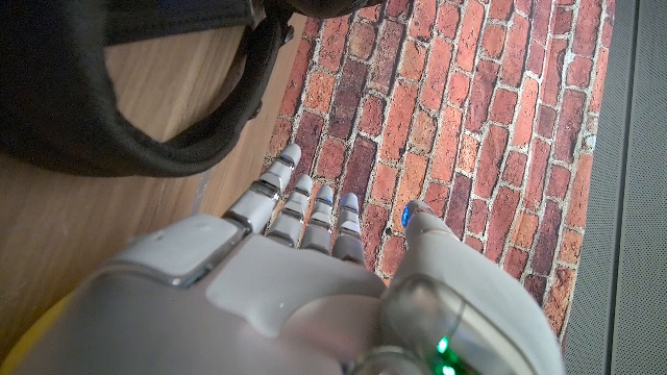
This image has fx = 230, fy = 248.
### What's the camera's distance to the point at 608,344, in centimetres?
The point at 608,344 sits about 64.2 centimetres away.

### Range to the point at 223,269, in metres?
I'd estimate 0.063 metres.

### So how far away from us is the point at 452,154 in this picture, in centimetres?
60.6 centimetres, roughly.

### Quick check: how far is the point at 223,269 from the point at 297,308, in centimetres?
Around 2.3 centimetres, point to point.

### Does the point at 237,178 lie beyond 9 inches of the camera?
yes

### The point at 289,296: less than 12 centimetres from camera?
yes

